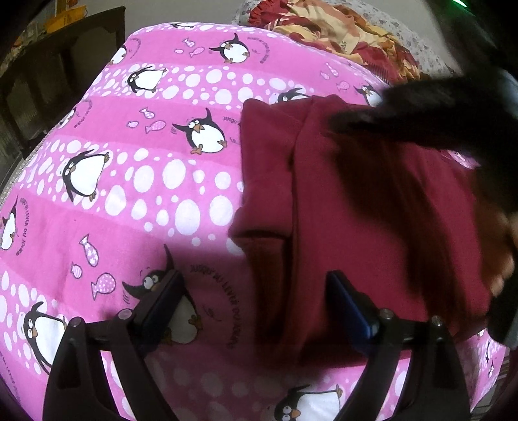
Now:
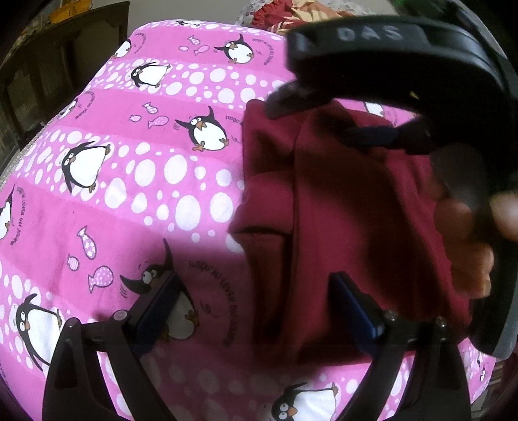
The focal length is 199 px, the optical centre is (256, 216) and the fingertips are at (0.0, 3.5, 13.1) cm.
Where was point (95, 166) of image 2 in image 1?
[95, 175]
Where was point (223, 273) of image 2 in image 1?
[225, 277]
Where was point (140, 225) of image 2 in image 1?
[140, 231]
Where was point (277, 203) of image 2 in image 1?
[277, 205]
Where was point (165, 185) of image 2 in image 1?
[164, 190]
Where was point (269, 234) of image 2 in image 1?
[269, 237]
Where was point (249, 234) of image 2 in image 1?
[249, 237]
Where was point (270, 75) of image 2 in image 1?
[267, 73]
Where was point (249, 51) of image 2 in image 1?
[245, 49]
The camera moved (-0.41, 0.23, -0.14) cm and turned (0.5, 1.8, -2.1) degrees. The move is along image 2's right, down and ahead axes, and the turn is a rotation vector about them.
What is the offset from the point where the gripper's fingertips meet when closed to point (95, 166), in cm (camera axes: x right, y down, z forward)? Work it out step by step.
In image 1: (95, 175)
Lens distortion: too large to triangulate
Depth: about 11.8 cm
Right of the camera: about -13.0 cm
Down from the camera: about -4.0 cm
From the fingertips = (right, down, depth) - fingertips = (-13.0, -4.0, 11.8) - (0.0, 3.5, 13.1) = (-13.0, -7.5, -1.3) cm
Would closing now pinch that exact spot? no
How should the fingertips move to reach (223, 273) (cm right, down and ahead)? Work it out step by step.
In image 1: (225, 277)
Lens distortion: small
Without the rotation = (225, 277) rotated by (-0.5, -1.8, 2.1) degrees = (216, 278)
Parallax in x = 216 - 223 = -7 px, too small to triangulate
Depth: about 11.6 cm
Right of the camera = (x - centre x) * depth / focal length = (223 - 256) * 11.6 / 199 = -1.9 cm
Down from the camera = (y - centre y) * depth / focal length = (273 - 216) * 11.6 / 199 = 3.3 cm
From the fingertips = (right, down, depth) - fingertips = (-1.9, 3.3, 11.6) - (0.0, 3.5, 13.1) = (-1.9, -0.2, -1.5) cm
Would closing now pinch that exact spot? yes
